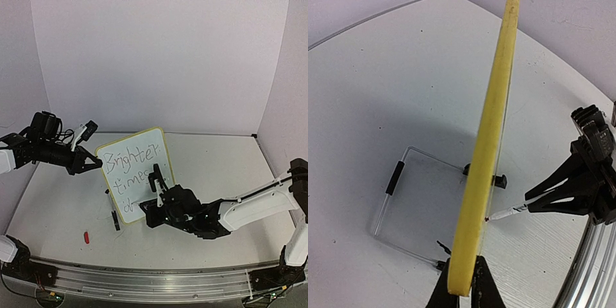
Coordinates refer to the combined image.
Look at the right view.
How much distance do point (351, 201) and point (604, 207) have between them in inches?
12.96

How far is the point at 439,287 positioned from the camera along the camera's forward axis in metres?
0.069

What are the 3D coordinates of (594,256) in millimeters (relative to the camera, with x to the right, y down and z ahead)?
(245, 193, 346)

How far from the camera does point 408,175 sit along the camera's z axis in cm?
34.4

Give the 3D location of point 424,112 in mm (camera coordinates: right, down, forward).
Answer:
(-69, -76, 407)

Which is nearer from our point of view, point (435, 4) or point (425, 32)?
point (425, 32)

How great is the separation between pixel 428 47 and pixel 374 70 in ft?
0.486

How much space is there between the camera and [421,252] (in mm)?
296

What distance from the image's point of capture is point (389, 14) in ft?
1.740

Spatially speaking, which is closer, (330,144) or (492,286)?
(492,286)

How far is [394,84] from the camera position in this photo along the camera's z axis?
420 mm

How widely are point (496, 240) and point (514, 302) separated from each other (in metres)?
0.105

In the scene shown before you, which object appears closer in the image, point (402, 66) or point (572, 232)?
point (572, 232)

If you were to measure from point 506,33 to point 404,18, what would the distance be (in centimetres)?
58.8

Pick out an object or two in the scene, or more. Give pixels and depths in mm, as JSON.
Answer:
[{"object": "whiteboard", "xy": [440, 106], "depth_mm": 423}]

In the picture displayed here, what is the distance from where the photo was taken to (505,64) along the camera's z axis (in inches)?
2.65

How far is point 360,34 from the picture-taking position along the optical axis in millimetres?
464

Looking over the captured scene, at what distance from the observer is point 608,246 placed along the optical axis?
36.3 centimetres
